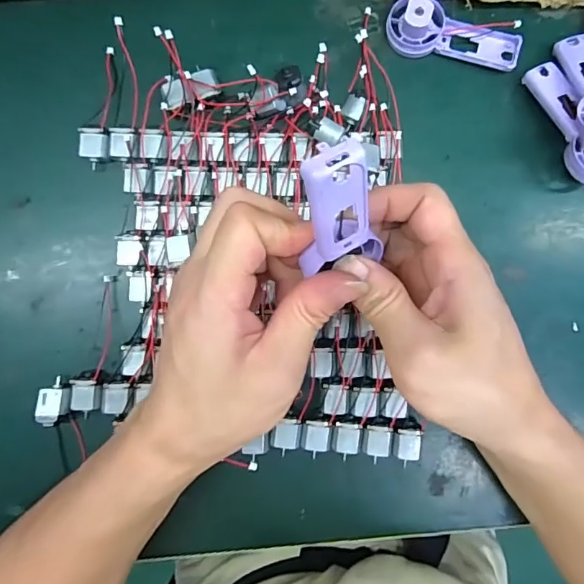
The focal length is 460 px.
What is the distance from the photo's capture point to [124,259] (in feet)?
1.012

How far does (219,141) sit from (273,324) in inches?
5.96

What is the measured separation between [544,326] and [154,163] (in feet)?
0.949

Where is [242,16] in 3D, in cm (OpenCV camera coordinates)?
(-3.4, -19.7, 30.7)

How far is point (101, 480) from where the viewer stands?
0.235m

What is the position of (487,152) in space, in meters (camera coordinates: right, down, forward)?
(0.141, -0.101, 0.309)

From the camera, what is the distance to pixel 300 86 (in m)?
0.288

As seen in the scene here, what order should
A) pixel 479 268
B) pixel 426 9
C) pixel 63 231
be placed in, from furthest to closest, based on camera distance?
pixel 63 231
pixel 426 9
pixel 479 268

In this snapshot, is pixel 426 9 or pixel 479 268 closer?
pixel 479 268

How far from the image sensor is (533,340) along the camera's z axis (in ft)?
1.030

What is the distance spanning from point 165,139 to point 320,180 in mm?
184

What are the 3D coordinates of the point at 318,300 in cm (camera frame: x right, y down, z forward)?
(1.3, 0.2, 20.6)

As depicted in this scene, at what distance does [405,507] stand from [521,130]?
27.8cm

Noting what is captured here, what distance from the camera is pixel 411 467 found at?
0.337 m

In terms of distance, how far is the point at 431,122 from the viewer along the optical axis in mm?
309

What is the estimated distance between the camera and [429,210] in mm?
203

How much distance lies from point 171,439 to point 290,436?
11.5 centimetres

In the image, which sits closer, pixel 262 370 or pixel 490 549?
pixel 262 370

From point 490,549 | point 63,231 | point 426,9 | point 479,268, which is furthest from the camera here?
point 490,549

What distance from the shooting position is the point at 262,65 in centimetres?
31.1

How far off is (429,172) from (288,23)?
147 millimetres

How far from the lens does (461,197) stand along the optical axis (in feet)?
1.020

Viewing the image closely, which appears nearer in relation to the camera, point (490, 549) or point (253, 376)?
point (253, 376)
